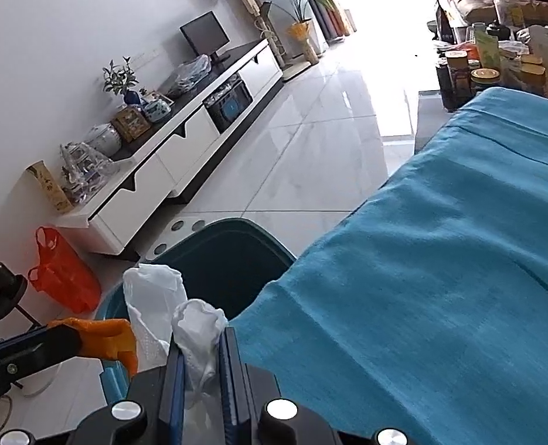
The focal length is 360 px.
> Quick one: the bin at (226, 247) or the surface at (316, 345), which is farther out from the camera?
The bin at (226, 247)
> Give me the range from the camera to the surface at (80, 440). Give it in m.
About 0.057 meters
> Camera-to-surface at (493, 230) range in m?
About 0.180 meters
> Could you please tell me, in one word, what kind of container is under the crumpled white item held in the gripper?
Bin
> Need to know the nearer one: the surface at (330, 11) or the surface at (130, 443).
The surface at (130, 443)
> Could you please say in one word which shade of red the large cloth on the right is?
Blue
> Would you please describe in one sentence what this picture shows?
A black gripper holds a crumpled white item over a dark bin beside a large blue cloth, in a room with a shiny tiled floor and a low white cabinet along the wall.
